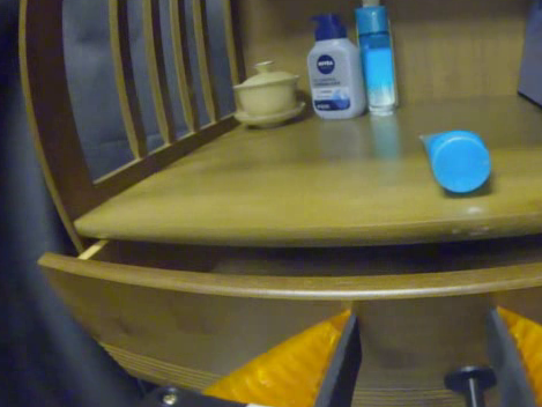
> Can you tell how far the countertop at (323, 187) is from the camera? Use cm. Round it.
24cm
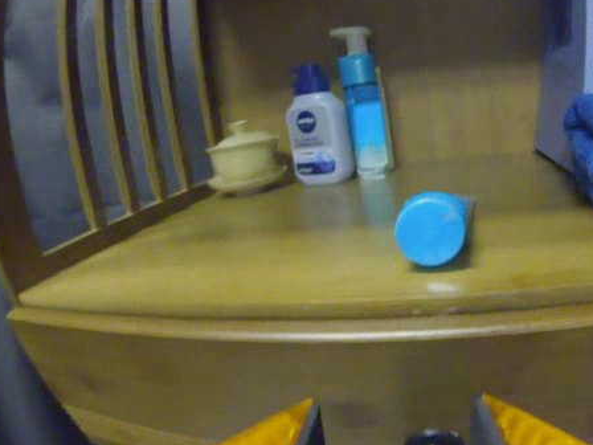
> Can you tell how far the point at (269, 231) is from the camera? Use cm. Round it.
30cm
